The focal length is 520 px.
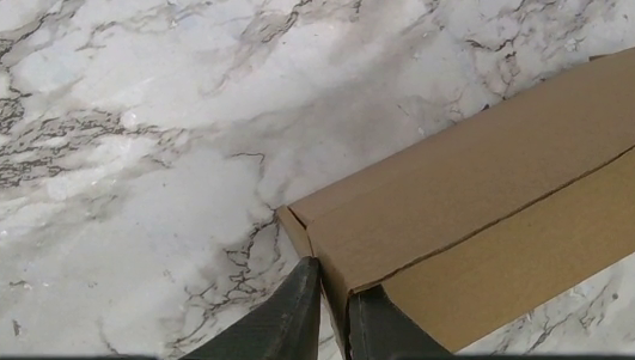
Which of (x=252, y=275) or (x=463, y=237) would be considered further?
(x=252, y=275)

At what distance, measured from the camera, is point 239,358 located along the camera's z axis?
7.7 cm

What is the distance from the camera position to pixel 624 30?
0.28 m

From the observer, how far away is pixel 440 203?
0.475 feet

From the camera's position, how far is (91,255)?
0.756ft

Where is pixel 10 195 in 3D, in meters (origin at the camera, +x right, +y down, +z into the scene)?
(-0.126, 0.007, 0.222)

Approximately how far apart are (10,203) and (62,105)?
0.150ft

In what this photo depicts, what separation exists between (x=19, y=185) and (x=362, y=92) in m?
0.15

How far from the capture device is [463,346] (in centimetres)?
16.3

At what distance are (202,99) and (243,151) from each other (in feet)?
0.09

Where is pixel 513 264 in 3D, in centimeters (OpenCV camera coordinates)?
(6.4, 2.8, 16.3)

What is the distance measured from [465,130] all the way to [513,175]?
3.31 inches

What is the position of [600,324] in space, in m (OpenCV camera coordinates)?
(0.169, 0.086, 0.291)

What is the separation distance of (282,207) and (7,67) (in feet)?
0.41

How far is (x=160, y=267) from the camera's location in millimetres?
237

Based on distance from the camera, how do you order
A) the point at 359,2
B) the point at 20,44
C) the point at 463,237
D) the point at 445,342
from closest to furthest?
1. the point at 463,237
2. the point at 445,342
3. the point at 20,44
4. the point at 359,2

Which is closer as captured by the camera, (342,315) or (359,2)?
(342,315)

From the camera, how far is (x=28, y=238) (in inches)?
8.86

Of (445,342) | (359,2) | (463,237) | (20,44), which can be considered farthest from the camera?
(359,2)

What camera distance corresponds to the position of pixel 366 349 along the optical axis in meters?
0.08

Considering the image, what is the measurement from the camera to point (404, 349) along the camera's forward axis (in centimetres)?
8.0

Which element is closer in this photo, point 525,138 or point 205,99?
point 525,138

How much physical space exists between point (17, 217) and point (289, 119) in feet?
0.40
